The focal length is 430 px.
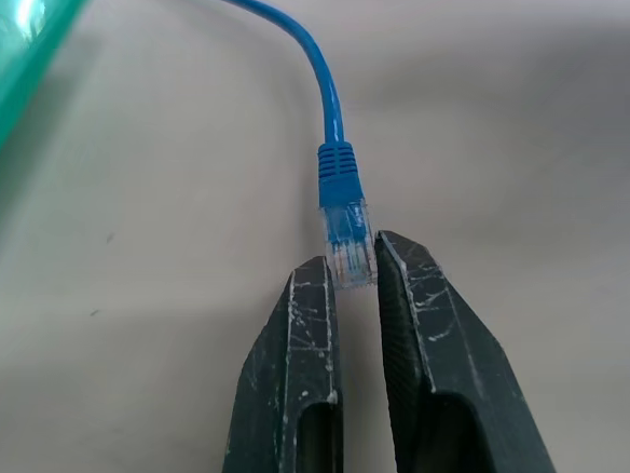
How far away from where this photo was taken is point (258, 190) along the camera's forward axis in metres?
0.121

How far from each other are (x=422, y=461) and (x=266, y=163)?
8.7 centimetres

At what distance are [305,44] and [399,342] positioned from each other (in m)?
0.101

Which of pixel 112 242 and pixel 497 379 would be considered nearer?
pixel 497 379

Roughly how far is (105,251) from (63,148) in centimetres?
4.2

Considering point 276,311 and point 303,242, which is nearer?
point 276,311

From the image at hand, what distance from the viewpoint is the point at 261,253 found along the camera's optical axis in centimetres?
11.2

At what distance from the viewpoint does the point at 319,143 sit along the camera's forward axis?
4.98 inches

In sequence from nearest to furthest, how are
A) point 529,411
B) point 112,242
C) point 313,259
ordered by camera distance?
point 529,411, point 313,259, point 112,242

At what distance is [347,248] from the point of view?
9.6 cm

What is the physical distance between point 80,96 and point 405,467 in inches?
5.77

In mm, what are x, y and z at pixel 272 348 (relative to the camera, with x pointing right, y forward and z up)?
(-7, 66, -17)

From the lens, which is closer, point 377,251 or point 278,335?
point 278,335

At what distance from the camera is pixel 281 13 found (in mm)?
149

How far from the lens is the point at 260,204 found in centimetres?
11.9

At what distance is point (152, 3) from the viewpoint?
0.166m

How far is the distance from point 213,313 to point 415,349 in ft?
0.180

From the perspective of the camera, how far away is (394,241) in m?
0.088

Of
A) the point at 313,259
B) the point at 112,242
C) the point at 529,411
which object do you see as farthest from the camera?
the point at 112,242

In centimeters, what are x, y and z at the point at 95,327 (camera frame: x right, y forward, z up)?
(-5.3, 10.2, -2.2)

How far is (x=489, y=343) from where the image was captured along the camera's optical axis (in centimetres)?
6.3

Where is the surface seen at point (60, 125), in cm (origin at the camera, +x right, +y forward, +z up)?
(-8.2, 13.7, 3.6)
